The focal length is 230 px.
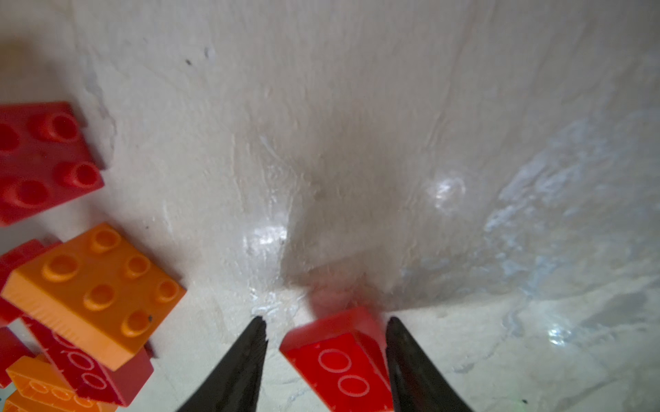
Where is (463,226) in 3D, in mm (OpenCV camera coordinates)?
(50, 8, 85)

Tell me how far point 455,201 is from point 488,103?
3.0 centimetres

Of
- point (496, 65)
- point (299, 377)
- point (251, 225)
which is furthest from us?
point (299, 377)

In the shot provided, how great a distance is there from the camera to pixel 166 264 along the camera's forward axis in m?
0.113

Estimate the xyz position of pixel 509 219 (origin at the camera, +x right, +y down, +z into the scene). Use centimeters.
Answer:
(6.4, 0.5, 8.1)

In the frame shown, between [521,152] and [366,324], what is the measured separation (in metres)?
0.079

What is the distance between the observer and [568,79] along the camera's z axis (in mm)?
63

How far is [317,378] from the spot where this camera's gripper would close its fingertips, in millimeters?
19

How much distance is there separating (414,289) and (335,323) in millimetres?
36

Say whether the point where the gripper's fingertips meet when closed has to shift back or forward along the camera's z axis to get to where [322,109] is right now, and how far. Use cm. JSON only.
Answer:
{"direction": "back", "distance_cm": 2.0}

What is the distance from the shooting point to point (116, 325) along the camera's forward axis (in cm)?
9.1

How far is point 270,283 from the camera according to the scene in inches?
4.26

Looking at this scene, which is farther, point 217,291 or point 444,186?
point 217,291

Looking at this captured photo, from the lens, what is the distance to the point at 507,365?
0.361 feet

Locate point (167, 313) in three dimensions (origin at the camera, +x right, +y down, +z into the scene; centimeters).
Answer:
(-7.3, 4.7, 10.7)

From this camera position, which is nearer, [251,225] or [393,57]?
[393,57]

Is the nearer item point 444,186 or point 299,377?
point 444,186

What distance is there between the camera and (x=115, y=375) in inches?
4.87

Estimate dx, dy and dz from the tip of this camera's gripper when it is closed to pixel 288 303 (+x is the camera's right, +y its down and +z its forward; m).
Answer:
(-0.017, -0.005, 0.018)

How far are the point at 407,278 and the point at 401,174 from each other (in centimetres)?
4.3

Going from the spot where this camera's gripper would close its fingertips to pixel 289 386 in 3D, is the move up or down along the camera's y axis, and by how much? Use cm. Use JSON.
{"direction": "down", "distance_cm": 5.4}

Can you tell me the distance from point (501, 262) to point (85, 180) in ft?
0.530

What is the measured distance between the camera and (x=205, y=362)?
0.465ft

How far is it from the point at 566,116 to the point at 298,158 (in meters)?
0.081

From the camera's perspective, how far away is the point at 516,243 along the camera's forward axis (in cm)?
8.5

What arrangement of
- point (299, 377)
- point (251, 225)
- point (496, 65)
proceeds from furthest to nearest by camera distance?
point (299, 377), point (251, 225), point (496, 65)

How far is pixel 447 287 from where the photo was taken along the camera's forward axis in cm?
9.6
